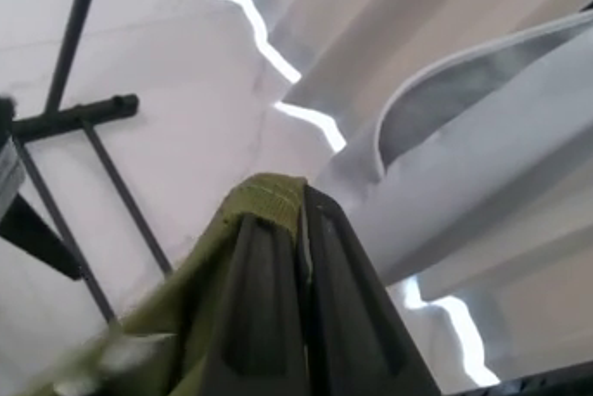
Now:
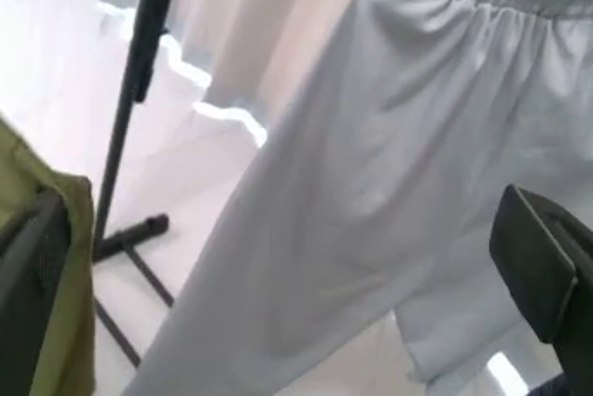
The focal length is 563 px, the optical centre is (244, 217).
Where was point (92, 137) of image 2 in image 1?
out of view
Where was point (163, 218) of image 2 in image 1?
[132, 100]
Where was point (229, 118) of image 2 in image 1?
out of view
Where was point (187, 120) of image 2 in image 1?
out of view
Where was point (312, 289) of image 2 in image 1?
hidden
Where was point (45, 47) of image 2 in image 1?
out of view
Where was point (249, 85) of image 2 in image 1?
out of view
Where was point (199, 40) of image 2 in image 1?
out of view
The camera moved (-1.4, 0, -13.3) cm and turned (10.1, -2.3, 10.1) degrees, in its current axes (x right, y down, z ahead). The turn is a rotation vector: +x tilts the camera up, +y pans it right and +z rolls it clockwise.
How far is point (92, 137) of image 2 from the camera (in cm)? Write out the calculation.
Match in image 1: out of view, so can't triangulate
Depth ≈ 147.3 cm
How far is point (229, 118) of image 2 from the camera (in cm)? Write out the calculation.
Match in image 1: out of view, so can't triangulate
Depth ≈ 170.0 cm
